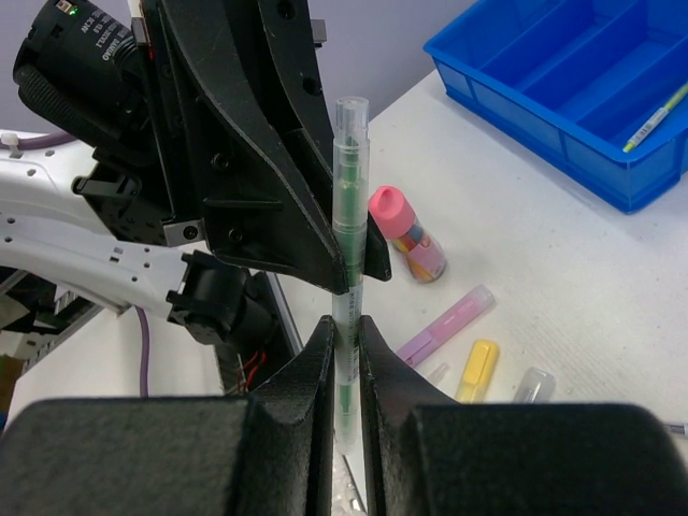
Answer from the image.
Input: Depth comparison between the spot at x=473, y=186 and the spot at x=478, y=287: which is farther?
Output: the spot at x=473, y=186
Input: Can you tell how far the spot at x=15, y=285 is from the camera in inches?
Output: 49.8 inches
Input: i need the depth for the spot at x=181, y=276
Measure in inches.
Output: 17.3 inches
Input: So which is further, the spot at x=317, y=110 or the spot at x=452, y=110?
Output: the spot at x=452, y=110
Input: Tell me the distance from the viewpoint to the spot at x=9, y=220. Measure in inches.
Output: 14.9 inches
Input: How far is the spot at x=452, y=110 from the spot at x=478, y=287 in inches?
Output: 11.7 inches
